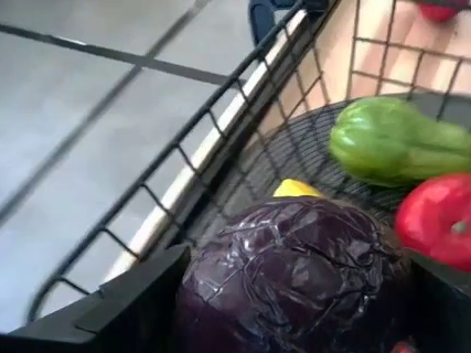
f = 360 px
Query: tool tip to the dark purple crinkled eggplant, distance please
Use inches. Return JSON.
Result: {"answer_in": 1.4}
